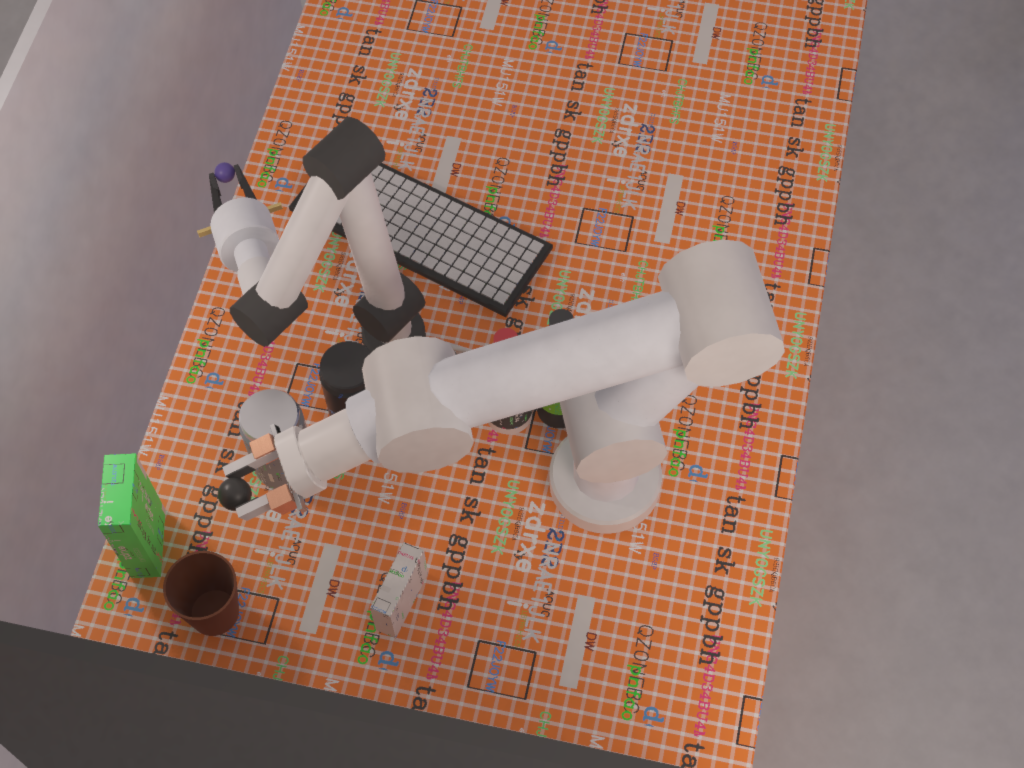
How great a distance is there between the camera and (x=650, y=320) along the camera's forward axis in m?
1.662

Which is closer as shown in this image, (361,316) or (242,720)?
(242,720)

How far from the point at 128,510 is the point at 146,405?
100.9 centimetres

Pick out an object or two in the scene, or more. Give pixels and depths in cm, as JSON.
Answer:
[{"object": "box", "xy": [399, 590], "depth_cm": 186.3}, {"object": "ball", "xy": [234, 493], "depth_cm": 180.8}]

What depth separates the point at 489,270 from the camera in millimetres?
2152

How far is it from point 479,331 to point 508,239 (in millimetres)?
146

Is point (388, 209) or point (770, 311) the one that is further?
point (388, 209)

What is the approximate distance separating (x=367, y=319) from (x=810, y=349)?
59.7cm

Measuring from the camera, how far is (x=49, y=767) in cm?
186.4

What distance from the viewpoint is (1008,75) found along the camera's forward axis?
335.0 centimetres

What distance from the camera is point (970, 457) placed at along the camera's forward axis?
292.2 cm

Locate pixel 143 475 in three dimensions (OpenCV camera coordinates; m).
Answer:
(-0.447, 0.111, 1.891)

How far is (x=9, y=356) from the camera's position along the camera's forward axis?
221.4 cm

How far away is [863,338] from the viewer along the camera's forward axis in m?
3.048

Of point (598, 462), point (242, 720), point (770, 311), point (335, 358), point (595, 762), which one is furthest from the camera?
point (335, 358)

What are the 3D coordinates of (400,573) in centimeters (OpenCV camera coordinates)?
(-13.4, 22.8, 187.3)

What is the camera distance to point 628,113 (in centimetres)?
229.5

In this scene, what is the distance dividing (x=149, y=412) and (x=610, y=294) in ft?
3.472
